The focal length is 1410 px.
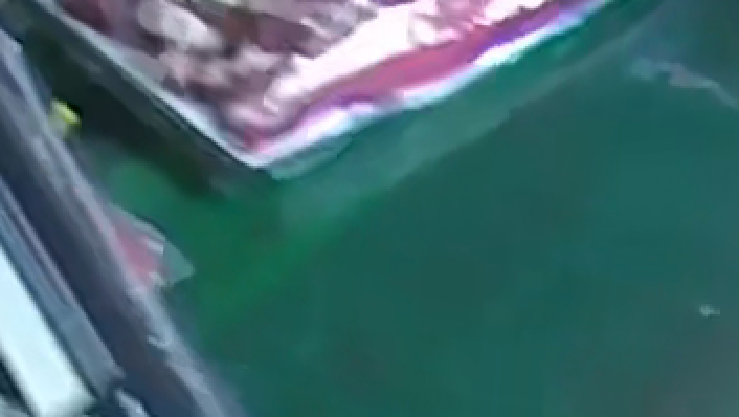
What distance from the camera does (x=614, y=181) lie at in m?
0.713

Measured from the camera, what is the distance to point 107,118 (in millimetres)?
798

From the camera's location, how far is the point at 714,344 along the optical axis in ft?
2.008

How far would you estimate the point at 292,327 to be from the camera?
0.638 metres

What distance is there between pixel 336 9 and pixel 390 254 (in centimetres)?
18.0

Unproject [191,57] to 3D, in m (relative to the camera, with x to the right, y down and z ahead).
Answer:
(-0.102, -0.086, 0.807)

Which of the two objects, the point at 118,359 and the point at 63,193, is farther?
the point at 63,193

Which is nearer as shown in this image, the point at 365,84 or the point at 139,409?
the point at 139,409

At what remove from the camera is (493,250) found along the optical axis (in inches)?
26.49

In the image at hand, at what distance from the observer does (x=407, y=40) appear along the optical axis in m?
0.792

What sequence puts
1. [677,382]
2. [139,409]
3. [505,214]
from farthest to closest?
[505,214], [677,382], [139,409]

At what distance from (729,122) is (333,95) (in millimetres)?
216

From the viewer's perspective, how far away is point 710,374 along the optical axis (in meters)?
0.602

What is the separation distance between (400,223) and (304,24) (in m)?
0.154

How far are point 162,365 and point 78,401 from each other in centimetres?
3.5

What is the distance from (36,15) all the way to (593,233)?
0.401 metres

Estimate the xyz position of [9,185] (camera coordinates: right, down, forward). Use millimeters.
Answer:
(-156, -10, 615)

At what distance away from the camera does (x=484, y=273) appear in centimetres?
65.7

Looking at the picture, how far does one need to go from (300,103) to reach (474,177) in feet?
0.341

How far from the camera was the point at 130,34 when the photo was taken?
0.843 m

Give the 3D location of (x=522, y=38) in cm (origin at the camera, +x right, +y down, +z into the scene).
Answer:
(9.1, -10.1, 83.4)

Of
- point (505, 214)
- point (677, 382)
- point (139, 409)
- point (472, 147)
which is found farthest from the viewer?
point (472, 147)

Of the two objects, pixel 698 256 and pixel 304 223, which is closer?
pixel 698 256
